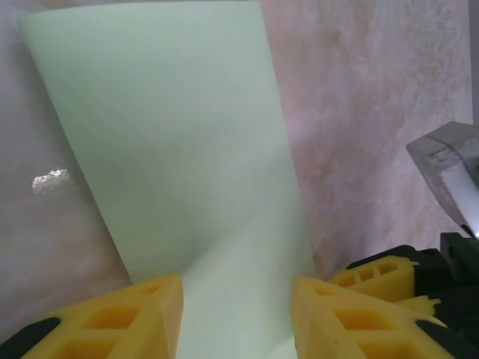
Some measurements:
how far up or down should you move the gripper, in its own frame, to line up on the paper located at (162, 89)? up: 56 mm
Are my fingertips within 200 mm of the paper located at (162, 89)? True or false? true
